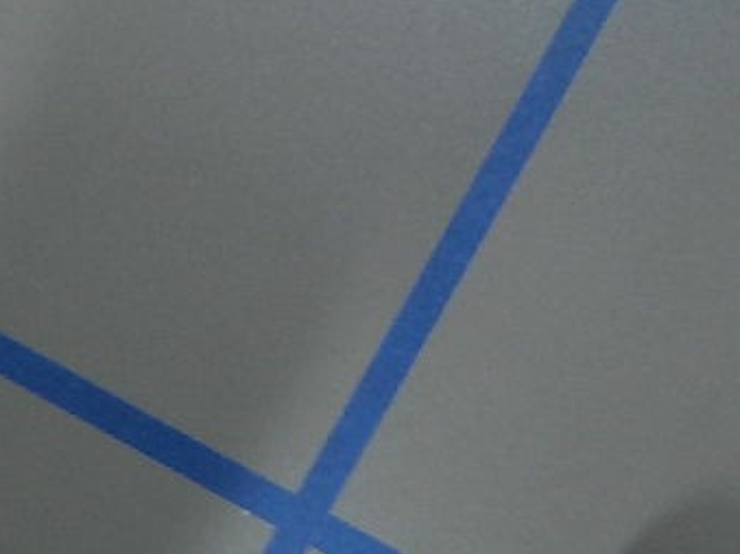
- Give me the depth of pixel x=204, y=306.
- 27.0 cm
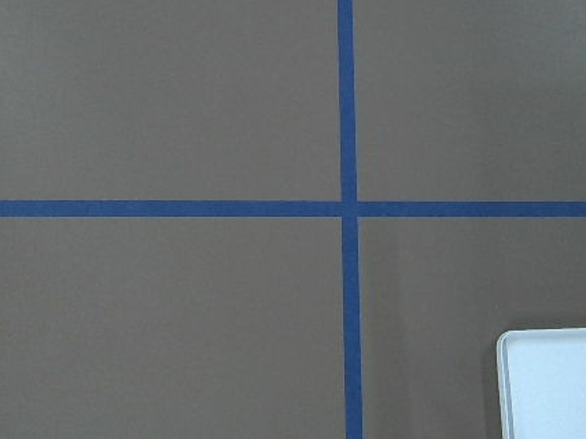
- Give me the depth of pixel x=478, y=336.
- 38.5 cm
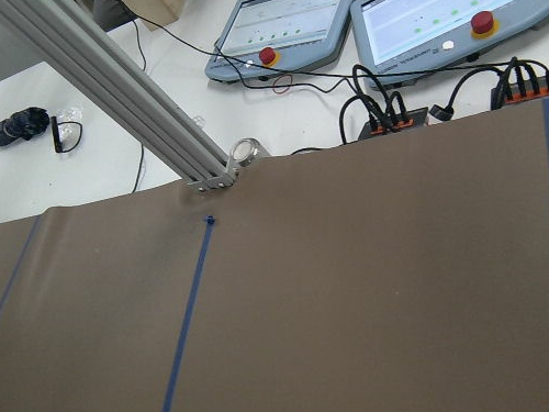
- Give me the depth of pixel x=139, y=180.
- 98.2 cm
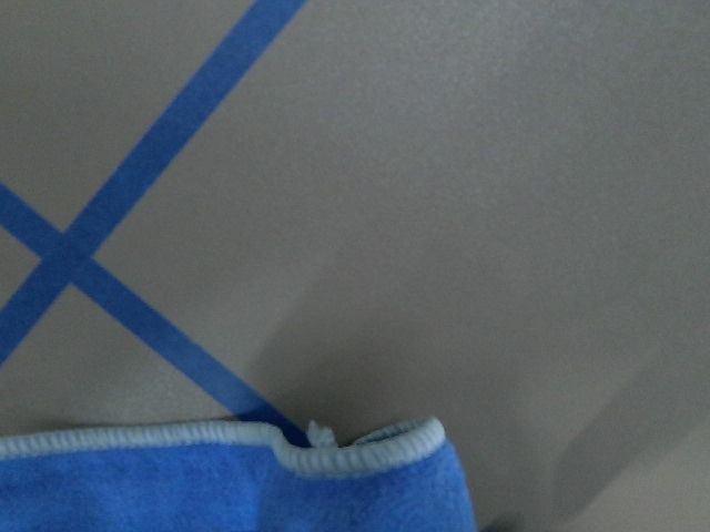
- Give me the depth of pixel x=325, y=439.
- 15.9 cm
